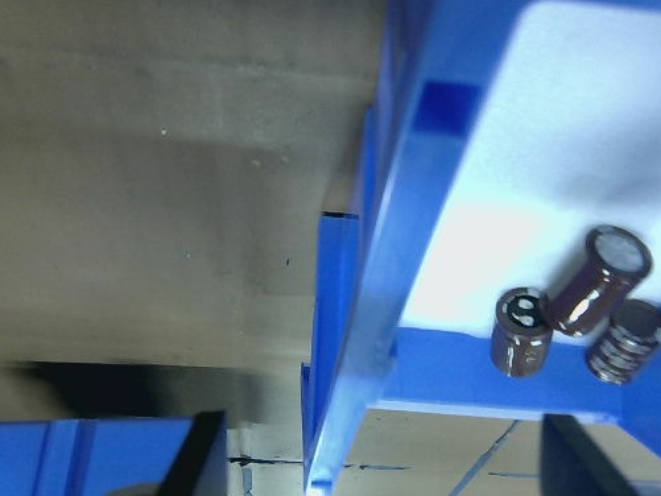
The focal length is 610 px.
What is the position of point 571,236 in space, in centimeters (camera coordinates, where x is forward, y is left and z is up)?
(29.9, -11.8, 0.6)

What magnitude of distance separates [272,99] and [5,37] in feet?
0.360

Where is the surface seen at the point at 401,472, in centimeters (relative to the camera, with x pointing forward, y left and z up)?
(63.3, -7.3, -23.2)

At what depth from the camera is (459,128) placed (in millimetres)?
102

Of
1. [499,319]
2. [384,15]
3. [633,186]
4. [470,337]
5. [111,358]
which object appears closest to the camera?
[384,15]

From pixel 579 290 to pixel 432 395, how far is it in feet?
0.333

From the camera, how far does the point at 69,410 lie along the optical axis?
1.742ft

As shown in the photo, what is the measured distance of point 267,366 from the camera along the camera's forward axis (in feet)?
1.502

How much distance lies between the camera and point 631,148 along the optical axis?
0.832 ft

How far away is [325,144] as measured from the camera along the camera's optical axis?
0.939 feet

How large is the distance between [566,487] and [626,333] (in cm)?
20.0

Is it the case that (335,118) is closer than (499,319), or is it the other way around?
(335,118)

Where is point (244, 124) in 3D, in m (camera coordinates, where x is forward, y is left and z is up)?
(0.278, 0.039, 0.056)

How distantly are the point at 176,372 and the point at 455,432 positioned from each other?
0.828 feet

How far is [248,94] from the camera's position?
0.869ft

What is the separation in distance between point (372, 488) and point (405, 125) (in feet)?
2.109

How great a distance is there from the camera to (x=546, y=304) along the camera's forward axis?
12.71 inches

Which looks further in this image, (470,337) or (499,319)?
(470,337)

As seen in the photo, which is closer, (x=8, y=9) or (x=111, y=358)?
(x=8, y=9)

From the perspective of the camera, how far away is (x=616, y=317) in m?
0.325

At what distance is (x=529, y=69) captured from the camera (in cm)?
22.5

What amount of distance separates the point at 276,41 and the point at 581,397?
0.264 m

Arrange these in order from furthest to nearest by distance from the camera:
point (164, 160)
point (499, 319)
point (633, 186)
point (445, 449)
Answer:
point (445, 449)
point (499, 319)
point (164, 160)
point (633, 186)
